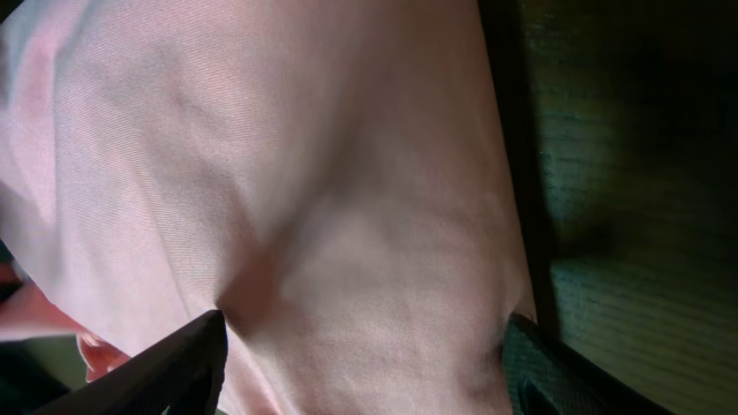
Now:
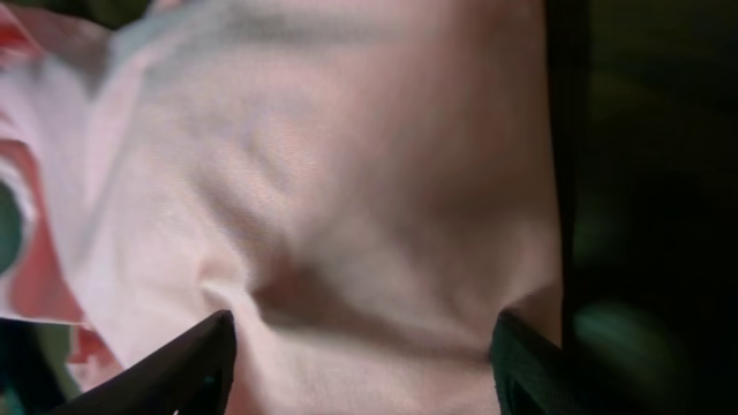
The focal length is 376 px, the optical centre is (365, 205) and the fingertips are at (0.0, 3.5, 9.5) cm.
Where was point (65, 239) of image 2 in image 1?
[33, 261]
